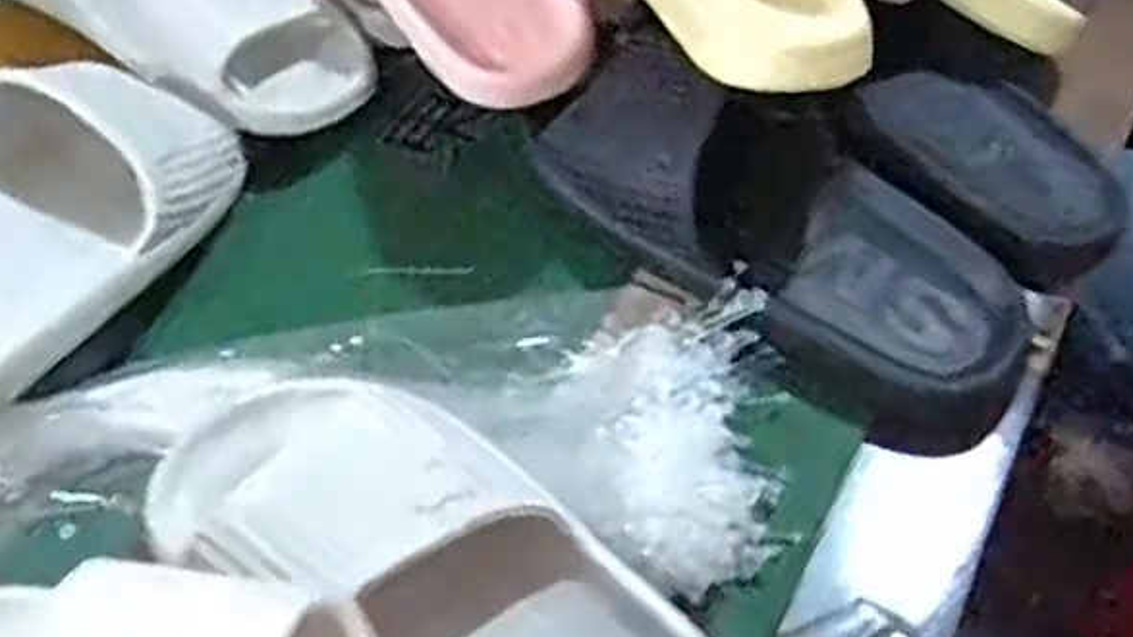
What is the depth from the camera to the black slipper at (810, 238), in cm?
56.9
